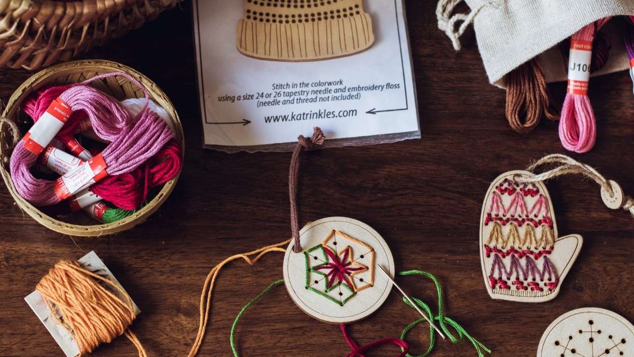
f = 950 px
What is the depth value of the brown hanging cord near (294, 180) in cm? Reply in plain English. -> The depth of the brown hanging cord near (294, 180) is 52.6 cm.
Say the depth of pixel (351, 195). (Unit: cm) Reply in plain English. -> The camera sees pixel (351, 195) at a depth of 53.7 cm.
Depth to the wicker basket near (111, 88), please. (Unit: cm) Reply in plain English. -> The wicker basket near (111, 88) lies at roughly 52.0 cm from the camera.
